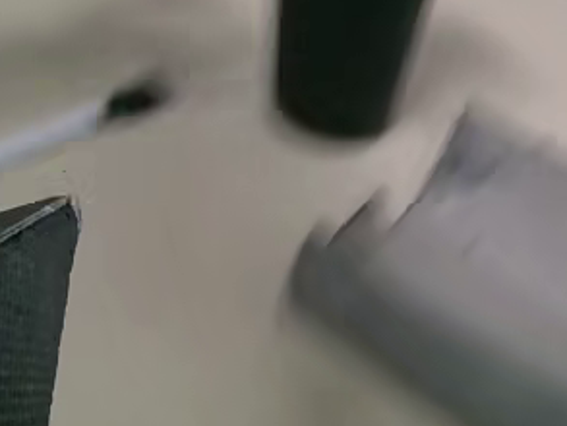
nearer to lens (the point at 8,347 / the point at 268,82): the point at 8,347
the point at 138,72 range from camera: 369mm
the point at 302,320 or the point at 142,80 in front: the point at 302,320
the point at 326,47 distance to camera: 301mm
